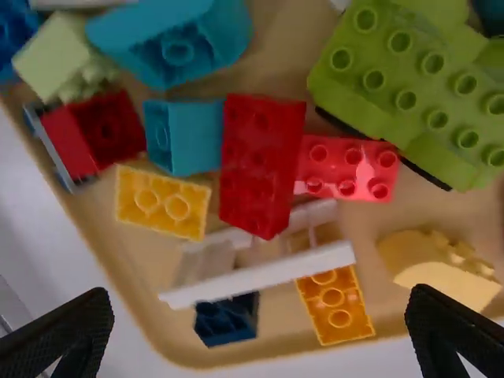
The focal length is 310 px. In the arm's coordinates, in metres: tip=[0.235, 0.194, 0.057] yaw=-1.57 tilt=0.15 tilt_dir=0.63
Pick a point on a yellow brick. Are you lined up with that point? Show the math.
Yellow brick: at (161, 201)
Going straight down, the gripper lands at: (269, 231)
Error right in the image ~ -0.054 m
Error up in the image ~ 0.008 m
Image right, in the arm's axes = (cos(yaw), sin(yaw)) = (cos(-1.57), sin(-1.57)) = (0.001, -1.000)
Image up, in the arm's axes = (-sin(yaw), cos(yaw)) = (1.000, 0.001)
Move = error right * image right + error up * image up = -0.054 * (0.001, -1.000) + 0.008 * (1.000, 0.001) = (0.008, 0.054) m
New position = tip + move = (0.235, 0.194) + (0.008, 0.054) = (0.243, 0.248) m
Length of the move = sqrt(0.008**2 + 0.054**2) = 0.055 m
Lined up (within 0.02 m)? 0.055 >= 0.02, so no
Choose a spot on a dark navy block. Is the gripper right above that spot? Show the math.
Dark navy block: at (227, 319)
Going straight down, the gripper lands at: (269, 231)
Error right in the image ~ -0.021 m
Error up in the image ~ -0.053 m
Image right, in the arm's axes = (cos(yaw), sin(yaw)) = (cos(-1.57), sin(-1.57)) = (0.001, -1.000)
Image up, in the arm's axes = (-sin(yaw), cos(yaw)) = (1.000, 0.001)
Move = error right * image right + error up * image up = -0.021 * (0.001, -1.000) + (-0.053) * (1.000, 0.001) = (-0.053, 0.021) m
New position = tip + move = (0.235, 0.194) + (-0.053, 0.021) = (0.182, 0.215) m
Length of the move = sqrt((-0.053)**2 + 0.021**2) = 0.057 m
Lined up (within 0.02 m)? 0.057 >= 0.02, so no
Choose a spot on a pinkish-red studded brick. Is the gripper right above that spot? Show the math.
Pinkish-red studded brick: at (346, 167)
Going straight down, the gripper lands at: (269, 231)
Error right in the image ~ 0.036 m
Error up in the image ~ 0.026 m
Image right, in the arm's axes = (cos(yaw), sin(yaw)) = (cos(-1.57), sin(-1.57)) = (0.001, -1.000)
Image up, in the arm's axes = (-sin(yaw), cos(yaw)) = (1.000, 0.001)
Move = error right * image right + error up * image up = 0.036 * (0.001, -1.000) + 0.026 * (1.000, 0.001) = (0.026, -0.036) m
New position = tip + move = (0.235, 0.194) + (0.026, -0.036) = (0.261, 0.158) m
Length of the move = sqrt(0.026**2 + (-0.036)**2) = 0.044 m
Lined up (within 0.02 m)? 0.044 >= 0.02, so no
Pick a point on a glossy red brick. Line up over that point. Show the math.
Glossy red brick: at (261, 165)
Going straight down, the gripper lands at: (269, 231)
Error right in the image ~ -0.003 m
Error up in the image ~ 0.030 m
Image right, in the arm's axes = (cos(yaw), sin(yaw)) = (cos(-1.57), sin(-1.57)) = (0.001, -1.000)
Image up, in the arm's axes = (-sin(yaw), cos(yaw)) = (1.000, 0.001)
Move = error right * image right + error up * image up = -0.003 * (0.001, -1.000) + 0.030 * (1.000, 0.001) = (0.030, 0.003) m
New position = tip + move = (0.235, 0.194) + (0.030, 0.003) = (0.265, 0.197) m
Length of the move = sqrt(0.030**2 + 0.003**2) = 0.030 m
Lined up before the move (within 0.02 m)? 0.030 >= 0.02, so no
